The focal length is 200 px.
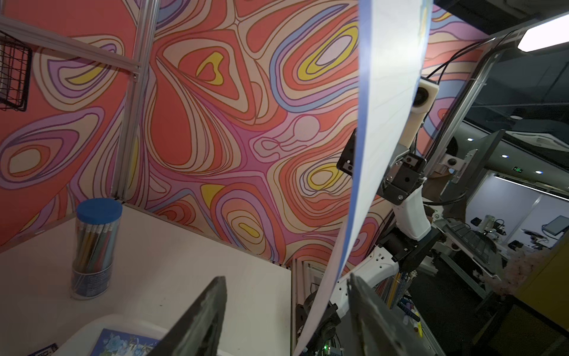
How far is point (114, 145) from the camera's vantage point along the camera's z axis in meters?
0.697

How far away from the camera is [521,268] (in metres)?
2.015

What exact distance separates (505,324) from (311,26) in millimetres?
1596

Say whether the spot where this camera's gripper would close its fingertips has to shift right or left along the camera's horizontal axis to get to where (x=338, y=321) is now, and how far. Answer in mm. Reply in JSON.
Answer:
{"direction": "right", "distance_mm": 130}

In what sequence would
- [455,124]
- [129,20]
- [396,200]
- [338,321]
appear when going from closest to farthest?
[396,200]
[338,321]
[129,20]
[455,124]

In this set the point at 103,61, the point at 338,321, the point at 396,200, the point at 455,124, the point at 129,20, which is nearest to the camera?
the point at 396,200

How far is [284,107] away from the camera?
0.670 metres

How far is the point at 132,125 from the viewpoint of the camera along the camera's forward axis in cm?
70.0

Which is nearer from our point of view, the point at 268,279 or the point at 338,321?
the point at 338,321

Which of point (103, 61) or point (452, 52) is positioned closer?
point (103, 61)

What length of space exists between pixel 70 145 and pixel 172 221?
1.262ft

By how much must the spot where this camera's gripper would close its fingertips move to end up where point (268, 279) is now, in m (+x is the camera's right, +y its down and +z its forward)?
(-0.058, 0.281, 0.579)

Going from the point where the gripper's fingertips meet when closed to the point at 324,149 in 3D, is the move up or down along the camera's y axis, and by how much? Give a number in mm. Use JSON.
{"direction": "up", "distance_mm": 137}

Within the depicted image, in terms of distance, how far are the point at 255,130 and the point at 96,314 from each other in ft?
1.907

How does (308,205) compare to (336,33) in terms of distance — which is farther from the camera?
(308,205)

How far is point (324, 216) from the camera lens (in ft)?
2.535

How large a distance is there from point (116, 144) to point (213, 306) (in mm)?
858

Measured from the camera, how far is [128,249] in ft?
1.867

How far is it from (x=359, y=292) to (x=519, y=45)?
2.584ft

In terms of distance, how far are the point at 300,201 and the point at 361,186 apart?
0.689 m

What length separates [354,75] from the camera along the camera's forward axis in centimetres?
63.6

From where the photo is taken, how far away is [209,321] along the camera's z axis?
7.1 centimetres

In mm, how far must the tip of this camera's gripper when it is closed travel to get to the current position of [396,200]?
241

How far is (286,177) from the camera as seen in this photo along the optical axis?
0.736 meters

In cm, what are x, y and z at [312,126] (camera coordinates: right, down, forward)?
(9.1, -15.5, 68.3)

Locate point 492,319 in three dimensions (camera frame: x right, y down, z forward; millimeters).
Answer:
(1098, 715, 1049)

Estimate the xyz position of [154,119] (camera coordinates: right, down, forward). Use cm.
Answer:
(-46.3, -18.5, 70.0)
